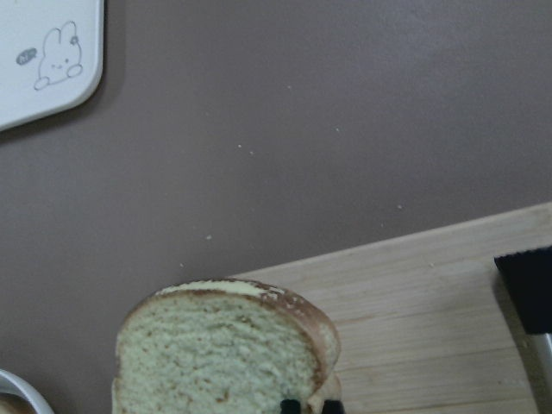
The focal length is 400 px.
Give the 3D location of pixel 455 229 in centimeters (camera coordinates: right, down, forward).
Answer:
(9.8, 1.3, 21.8)

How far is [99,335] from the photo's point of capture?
305mm

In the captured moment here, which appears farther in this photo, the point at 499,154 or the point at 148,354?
the point at 499,154

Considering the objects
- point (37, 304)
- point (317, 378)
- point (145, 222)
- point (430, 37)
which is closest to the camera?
point (317, 378)

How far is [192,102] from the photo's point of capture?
31.8cm

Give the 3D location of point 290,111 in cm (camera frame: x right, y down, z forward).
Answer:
(0.9, -6.7, 28.5)

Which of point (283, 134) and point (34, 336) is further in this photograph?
point (34, 336)

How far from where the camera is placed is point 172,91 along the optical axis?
32.7cm

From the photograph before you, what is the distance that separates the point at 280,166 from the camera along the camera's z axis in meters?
0.280

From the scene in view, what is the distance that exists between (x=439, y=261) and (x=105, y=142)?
0.279 meters

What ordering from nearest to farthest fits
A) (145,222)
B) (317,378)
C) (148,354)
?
1. (317,378)
2. (148,354)
3. (145,222)

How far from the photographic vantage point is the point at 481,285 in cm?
20.9

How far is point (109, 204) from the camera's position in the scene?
0.327 metres

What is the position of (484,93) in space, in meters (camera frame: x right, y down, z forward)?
(0.125, -0.068, 0.240)

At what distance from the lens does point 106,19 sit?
1.221 ft

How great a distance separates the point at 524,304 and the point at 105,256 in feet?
0.933

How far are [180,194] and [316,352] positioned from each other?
187mm

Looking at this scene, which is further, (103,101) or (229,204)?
(103,101)

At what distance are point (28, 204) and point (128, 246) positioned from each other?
0.404ft

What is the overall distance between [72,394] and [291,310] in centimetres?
23.9

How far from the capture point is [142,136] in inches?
12.94

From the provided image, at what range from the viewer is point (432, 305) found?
0.215 m

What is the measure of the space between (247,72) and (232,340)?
0.212 meters
